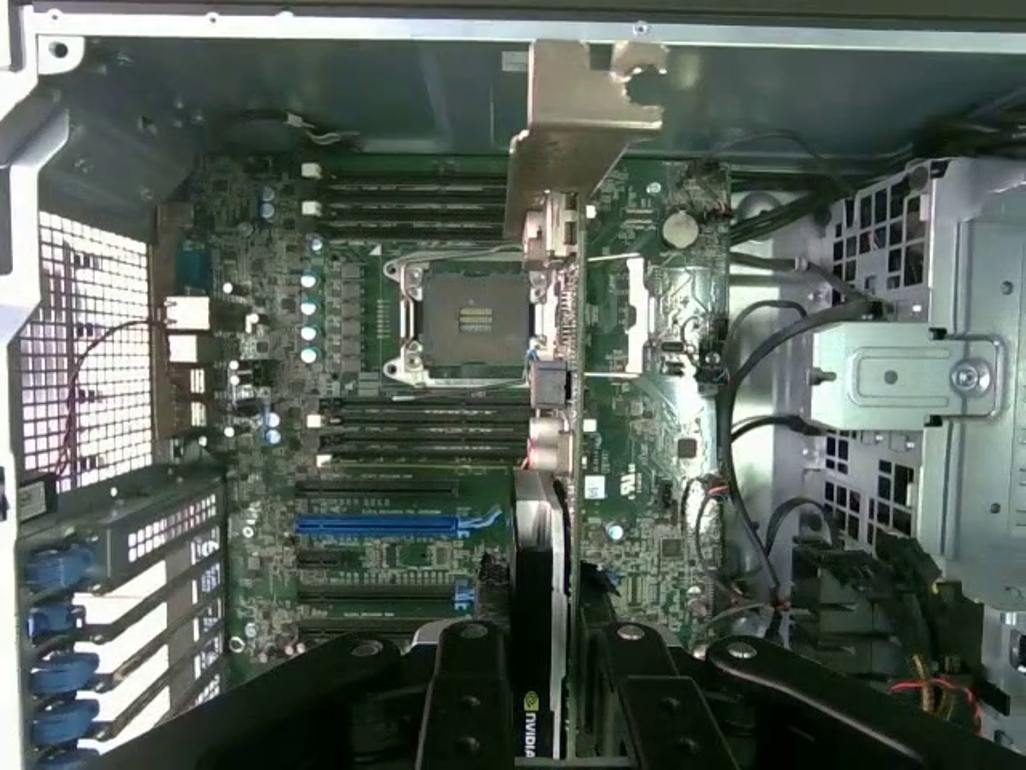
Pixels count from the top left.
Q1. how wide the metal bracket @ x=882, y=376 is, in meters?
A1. Approx. 0.048 meters

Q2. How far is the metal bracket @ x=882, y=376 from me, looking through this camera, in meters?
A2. Approx. 0.281 meters

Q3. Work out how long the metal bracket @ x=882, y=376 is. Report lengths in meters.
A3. Approx. 0.090 meters

